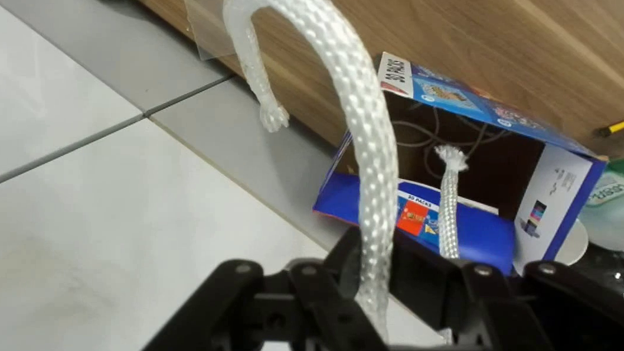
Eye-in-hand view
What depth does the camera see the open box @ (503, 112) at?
0.484 m
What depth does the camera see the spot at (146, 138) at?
0.474 m
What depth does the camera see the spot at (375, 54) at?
0.657 m
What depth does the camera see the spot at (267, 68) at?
0.697 m
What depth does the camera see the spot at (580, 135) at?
0.645 m
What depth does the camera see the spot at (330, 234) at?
0.563 m
